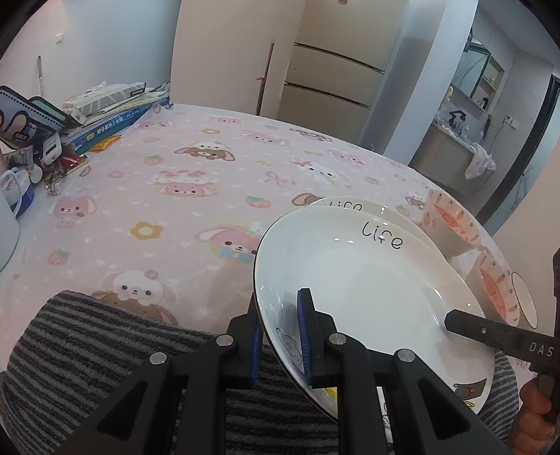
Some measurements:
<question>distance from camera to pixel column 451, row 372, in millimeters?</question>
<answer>About 111 millimeters.</answer>
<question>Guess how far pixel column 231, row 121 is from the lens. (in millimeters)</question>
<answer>About 448 millimeters.</answer>
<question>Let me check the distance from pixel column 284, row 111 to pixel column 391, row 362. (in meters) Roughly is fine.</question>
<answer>About 1.34 meters.</answer>
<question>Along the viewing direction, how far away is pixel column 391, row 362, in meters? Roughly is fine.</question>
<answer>About 0.06 meters.</answer>
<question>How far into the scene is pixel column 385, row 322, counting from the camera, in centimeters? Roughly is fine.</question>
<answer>About 15 centimeters.</answer>
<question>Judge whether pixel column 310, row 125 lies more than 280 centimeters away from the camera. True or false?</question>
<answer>False.</answer>
